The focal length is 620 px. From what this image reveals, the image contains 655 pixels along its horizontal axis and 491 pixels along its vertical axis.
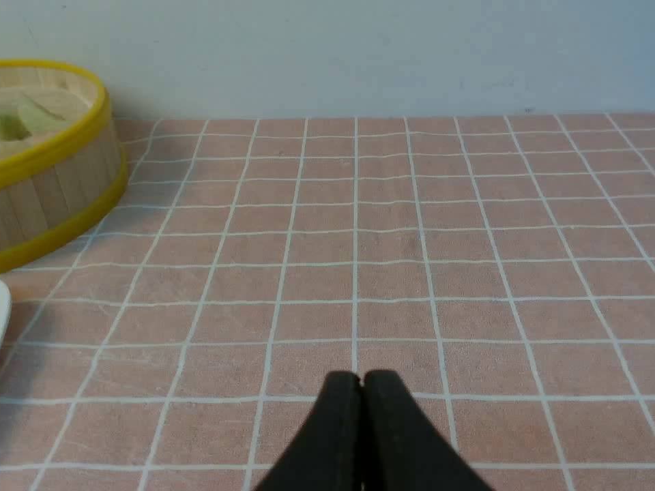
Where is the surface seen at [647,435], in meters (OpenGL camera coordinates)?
(0.150, -0.089, -0.286)

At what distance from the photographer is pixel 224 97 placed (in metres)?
0.610

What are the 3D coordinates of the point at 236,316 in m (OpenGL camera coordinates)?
(-0.054, -0.042, -0.370)

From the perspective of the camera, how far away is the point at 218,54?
0.584 m

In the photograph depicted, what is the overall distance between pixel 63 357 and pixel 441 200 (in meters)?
0.283

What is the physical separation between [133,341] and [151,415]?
0.058 meters

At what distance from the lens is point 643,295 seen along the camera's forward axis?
37.1 cm

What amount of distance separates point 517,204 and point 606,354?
0.162 meters

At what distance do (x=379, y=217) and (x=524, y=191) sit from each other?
119 millimetres

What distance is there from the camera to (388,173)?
0.516 m

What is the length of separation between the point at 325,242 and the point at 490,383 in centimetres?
16.1

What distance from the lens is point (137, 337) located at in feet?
1.175

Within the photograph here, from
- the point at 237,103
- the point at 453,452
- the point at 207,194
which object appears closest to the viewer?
the point at 453,452

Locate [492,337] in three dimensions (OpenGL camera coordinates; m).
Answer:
(0.093, -0.052, -0.345)

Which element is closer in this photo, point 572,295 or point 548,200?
point 572,295

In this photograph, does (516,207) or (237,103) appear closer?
(516,207)

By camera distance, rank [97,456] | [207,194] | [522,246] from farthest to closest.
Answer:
[207,194], [522,246], [97,456]

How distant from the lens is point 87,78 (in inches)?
21.07

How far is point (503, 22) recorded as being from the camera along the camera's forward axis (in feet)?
1.819

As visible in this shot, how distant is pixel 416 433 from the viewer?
0.292 ft

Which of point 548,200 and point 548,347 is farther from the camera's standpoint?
point 548,200

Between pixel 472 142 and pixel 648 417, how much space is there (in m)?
0.318

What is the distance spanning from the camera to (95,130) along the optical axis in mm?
457
